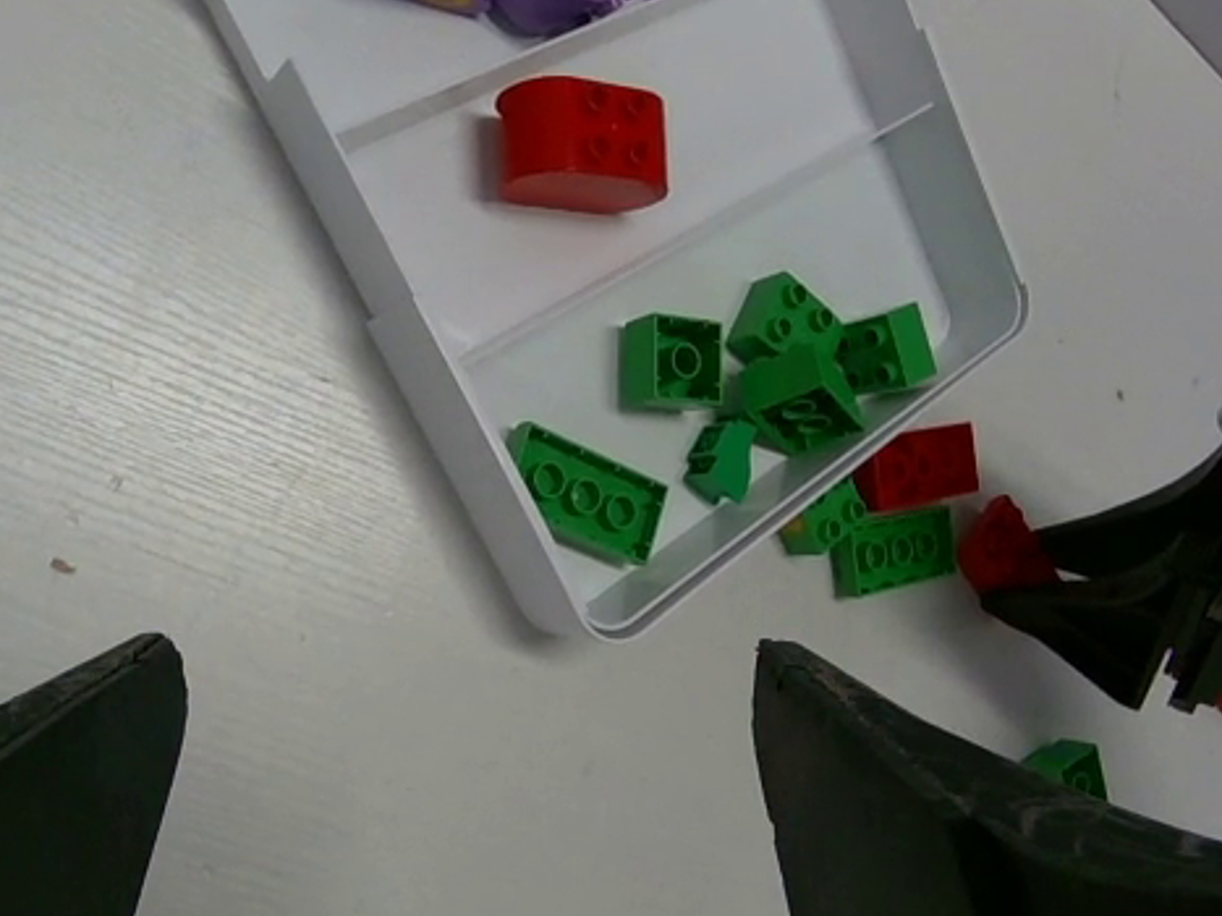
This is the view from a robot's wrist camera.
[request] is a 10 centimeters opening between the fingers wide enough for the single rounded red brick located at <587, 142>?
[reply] yes
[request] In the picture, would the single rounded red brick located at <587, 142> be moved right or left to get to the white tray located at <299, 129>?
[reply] left
